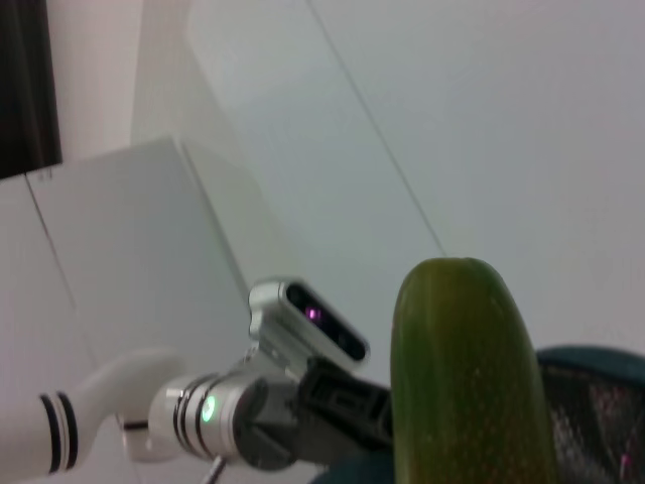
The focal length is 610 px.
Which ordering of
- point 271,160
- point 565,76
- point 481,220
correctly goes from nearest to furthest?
1. point 565,76
2. point 481,220
3. point 271,160

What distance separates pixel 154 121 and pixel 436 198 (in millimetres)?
956

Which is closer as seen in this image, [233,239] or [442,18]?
[442,18]

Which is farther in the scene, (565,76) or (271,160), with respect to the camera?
(271,160)

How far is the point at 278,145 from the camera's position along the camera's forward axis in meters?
0.92

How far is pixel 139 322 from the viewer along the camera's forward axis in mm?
1267

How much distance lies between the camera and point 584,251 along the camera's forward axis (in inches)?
20.19

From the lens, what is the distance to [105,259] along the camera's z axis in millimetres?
1276

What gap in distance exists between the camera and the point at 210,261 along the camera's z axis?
1306mm

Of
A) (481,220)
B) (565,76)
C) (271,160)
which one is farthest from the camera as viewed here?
(271,160)

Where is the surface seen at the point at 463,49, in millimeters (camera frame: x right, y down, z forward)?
(120, -174, 549)

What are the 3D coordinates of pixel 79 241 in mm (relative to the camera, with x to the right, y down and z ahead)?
(-518, -5, 1274)

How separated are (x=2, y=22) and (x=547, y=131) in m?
2.98

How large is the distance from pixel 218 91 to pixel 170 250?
0.40m

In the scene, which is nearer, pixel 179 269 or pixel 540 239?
pixel 540 239

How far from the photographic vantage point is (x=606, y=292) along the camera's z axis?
0.51 m

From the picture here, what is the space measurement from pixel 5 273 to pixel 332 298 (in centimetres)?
71.9

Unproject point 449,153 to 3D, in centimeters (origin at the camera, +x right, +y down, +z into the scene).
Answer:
(12.0, -9.0, 60.8)

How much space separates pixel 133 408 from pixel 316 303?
0.17 metres

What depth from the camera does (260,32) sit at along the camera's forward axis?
0.85 metres

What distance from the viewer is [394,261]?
75.5cm

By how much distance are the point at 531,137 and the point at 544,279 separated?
0.13 meters

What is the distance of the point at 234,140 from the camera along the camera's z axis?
1058 mm
